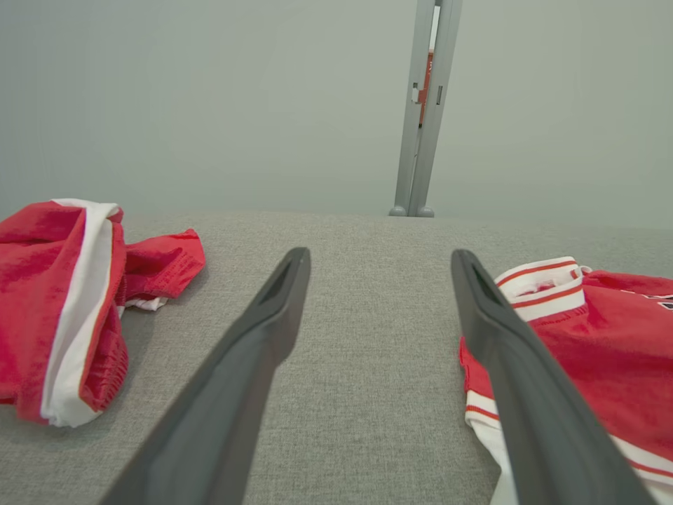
Operator: Given 3.8 centimetres, is the surface at (531, 377) nearer the camera than that?
Robot: No
Operator: For this image, determine the depth of the surface at (363, 139). Roughly is fine.
Robot: 69 centimetres
Operator: Who's closer to the camera, the surface at (570, 118) or the surface at (550, 379)?
Robot: The surface at (550, 379)
Operator: Identify the one closer to the camera: the surface at (348, 28) or the surface at (425, 393).
Robot: The surface at (425, 393)
Operator: What's the z-distance of the surface at (491, 72) from the camera? Roughly is fine.
Robot: 62 centimetres
Operator: distance from the surface at (491, 72) to the surface at (348, 28)? Roughly is fine.
Robot: 28 centimetres
